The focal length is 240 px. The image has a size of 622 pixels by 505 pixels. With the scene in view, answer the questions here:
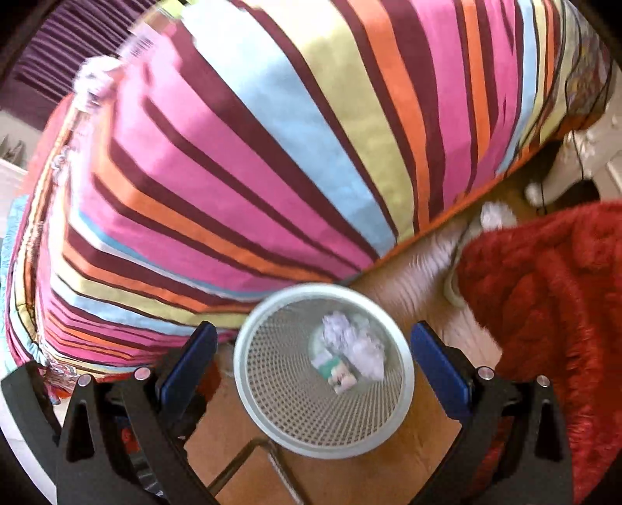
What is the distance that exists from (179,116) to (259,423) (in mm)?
368

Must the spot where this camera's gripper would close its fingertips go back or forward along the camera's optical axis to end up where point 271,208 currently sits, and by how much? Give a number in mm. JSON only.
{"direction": "forward", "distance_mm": 36}

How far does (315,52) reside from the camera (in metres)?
0.085

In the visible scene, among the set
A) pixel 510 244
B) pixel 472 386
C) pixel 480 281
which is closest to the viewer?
pixel 472 386

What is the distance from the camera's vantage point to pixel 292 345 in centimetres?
42.5

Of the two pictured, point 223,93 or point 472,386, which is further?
point 223,93

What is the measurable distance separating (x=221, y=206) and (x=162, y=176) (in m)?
0.046

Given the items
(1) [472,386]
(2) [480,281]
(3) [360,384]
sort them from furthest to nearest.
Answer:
(3) [360,384] > (2) [480,281] > (1) [472,386]

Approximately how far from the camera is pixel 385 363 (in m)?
0.400

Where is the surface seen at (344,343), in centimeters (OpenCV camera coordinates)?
(5.8, 17.2, 44.2)

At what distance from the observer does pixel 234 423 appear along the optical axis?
53.8 cm

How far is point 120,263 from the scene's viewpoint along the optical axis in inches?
5.68

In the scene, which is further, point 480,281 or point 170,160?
point 480,281

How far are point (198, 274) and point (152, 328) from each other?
0.436 ft

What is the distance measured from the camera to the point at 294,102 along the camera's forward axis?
107 millimetres

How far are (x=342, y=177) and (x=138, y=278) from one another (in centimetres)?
19.2

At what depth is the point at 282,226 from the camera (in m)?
0.185

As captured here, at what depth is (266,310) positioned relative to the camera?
0.313m

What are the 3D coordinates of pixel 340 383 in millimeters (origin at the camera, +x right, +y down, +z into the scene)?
(49, 248, 413)

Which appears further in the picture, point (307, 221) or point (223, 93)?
point (307, 221)

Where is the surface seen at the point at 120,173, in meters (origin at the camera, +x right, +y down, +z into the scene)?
(-0.114, -0.048, 0.099)

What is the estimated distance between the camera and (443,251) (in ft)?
1.466

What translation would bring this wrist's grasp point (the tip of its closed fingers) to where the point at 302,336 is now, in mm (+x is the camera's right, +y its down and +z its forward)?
(-26, 124, 324)

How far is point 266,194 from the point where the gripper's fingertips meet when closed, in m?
0.088

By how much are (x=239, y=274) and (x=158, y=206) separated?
4.21 inches

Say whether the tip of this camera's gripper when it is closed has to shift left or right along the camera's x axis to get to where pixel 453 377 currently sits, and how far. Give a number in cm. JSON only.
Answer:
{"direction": "right", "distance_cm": 4.7}

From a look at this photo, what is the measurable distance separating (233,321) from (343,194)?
240mm
